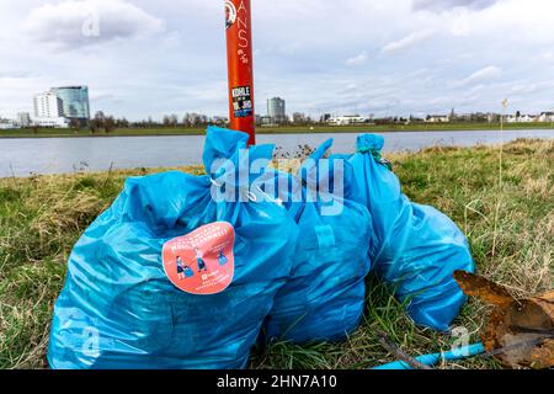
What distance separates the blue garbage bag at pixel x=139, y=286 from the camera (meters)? Close to 1.376 meters.
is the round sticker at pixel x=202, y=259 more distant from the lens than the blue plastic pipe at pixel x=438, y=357 nope
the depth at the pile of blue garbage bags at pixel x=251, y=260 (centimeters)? It's 145.2 centimeters away.
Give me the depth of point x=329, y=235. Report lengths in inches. That's 64.3 inches.
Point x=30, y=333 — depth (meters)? I'd estimate 1.734 meters.
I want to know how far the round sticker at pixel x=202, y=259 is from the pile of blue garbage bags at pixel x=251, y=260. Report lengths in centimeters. Just about 14.5 centimeters.
